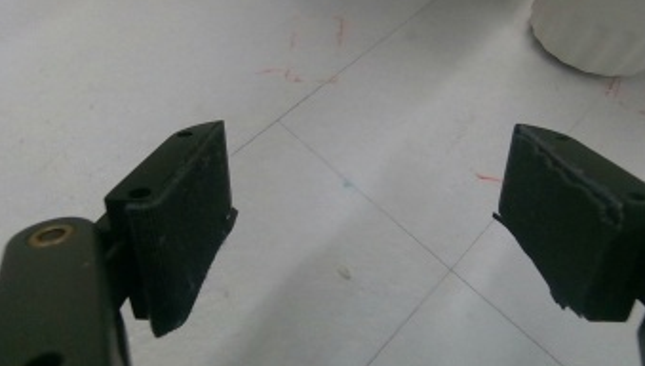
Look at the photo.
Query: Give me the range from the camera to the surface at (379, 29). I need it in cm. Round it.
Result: 20 cm
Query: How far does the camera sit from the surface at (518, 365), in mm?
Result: 128 mm
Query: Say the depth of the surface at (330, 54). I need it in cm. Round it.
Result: 20 cm
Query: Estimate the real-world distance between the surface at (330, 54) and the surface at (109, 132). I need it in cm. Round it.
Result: 10 cm
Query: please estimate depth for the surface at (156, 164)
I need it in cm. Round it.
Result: 9 cm
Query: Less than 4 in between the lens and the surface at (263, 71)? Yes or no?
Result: no
